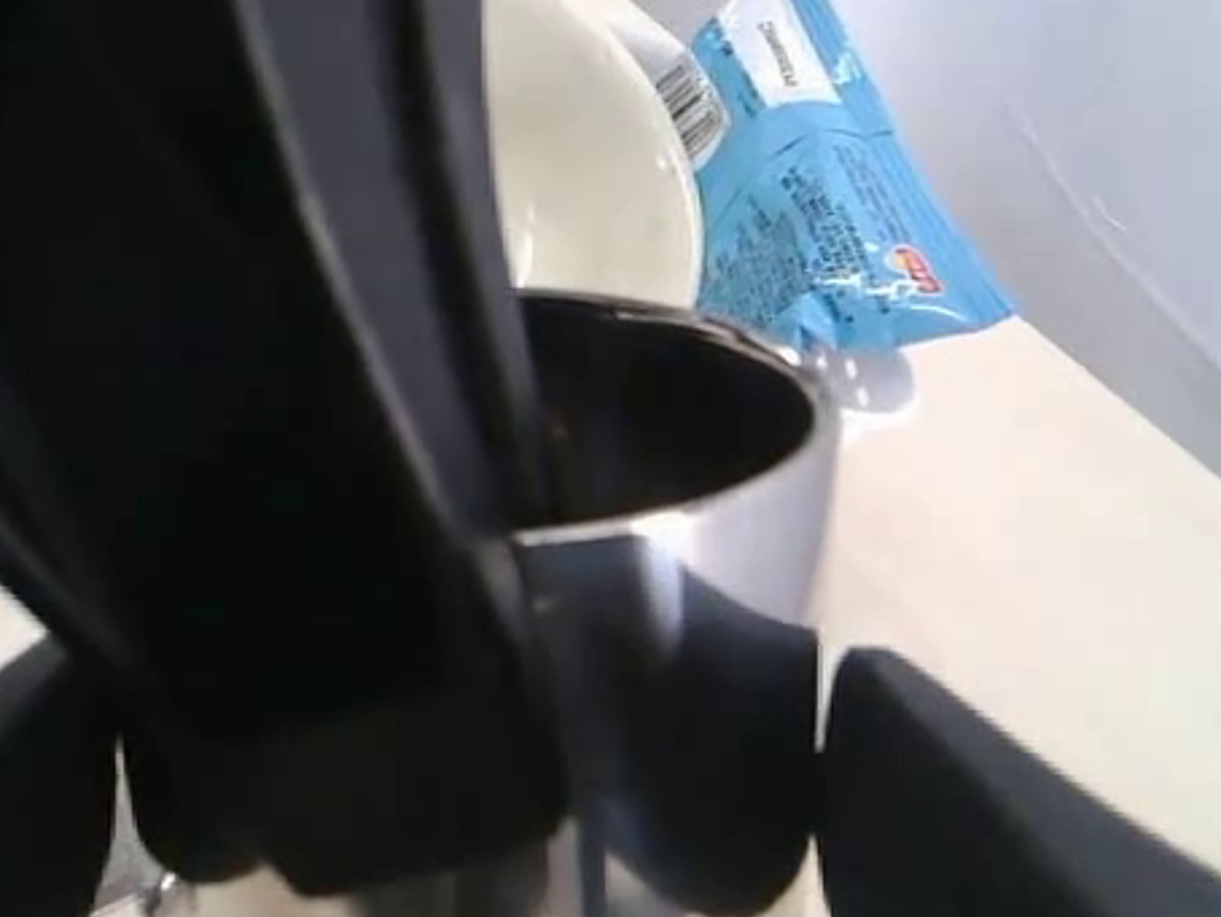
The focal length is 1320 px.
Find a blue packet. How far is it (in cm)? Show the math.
Pixel: (835, 251)
Opposite edges: (704, 239), (891, 126)
Size in the image = sqrt((891 - 704)^2 + (239 - 126)^2) = 218 px
Actual size: about 4.9 cm
Distance from the camera = focal length * actual size / size in the image = 1320 * 4.9 / 218 = 29.7 cm
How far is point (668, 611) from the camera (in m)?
0.103
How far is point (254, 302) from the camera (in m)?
0.074
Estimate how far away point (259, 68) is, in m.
0.068
